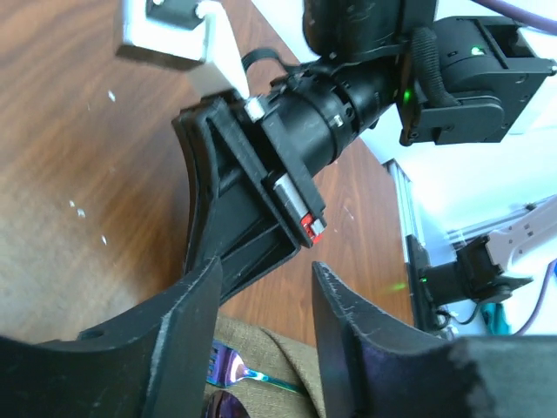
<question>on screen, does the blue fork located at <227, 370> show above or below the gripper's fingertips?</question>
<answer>The blue fork located at <227, 370> appears below the gripper's fingertips in the camera image.</answer>
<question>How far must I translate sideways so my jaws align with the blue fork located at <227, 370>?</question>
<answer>Close to 3 centimeters to the left.</answer>
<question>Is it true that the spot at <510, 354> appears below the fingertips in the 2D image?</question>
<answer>Yes.</answer>
